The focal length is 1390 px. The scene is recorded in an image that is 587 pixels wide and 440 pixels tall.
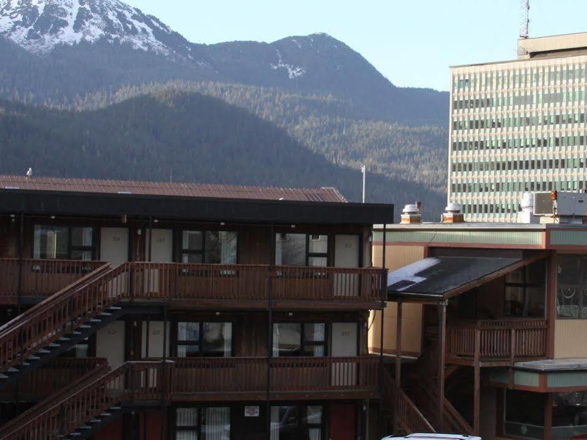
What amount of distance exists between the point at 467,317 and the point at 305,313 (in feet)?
20.8

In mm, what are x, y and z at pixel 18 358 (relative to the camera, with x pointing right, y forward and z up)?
(-6865, 35371, -3441)

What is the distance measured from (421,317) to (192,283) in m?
9.88

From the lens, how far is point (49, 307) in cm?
3582

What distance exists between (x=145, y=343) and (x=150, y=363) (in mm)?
2372

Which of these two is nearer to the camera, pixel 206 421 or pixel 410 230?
pixel 206 421

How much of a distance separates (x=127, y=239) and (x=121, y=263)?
3.16 feet

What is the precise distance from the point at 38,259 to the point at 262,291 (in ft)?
20.4

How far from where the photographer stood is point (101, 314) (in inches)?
1446

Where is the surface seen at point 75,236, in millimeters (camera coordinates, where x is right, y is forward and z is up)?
(-6116, 39503, -461)

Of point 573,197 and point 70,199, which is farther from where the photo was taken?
point 573,197

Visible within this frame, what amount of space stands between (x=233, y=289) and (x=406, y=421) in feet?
20.5

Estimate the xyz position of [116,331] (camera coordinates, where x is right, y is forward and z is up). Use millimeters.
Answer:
(-4999, 39805, -3140)

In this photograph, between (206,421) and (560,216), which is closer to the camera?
(206,421)

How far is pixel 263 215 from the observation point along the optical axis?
39.9m

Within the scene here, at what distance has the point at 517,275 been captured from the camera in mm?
43462

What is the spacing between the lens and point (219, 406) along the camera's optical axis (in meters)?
40.0

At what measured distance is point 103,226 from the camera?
1564 inches

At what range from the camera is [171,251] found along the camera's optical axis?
4033 cm

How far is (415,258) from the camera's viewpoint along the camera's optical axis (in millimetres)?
47849

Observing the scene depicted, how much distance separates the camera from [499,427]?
42.9 m
